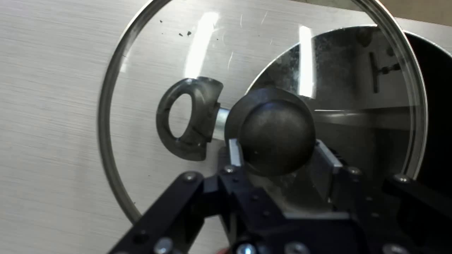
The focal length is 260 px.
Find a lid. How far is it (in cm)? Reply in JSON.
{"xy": [255, 44], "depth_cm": 34.1}
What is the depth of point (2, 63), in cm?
35.9
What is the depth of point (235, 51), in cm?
34.3
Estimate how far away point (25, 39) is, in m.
0.355
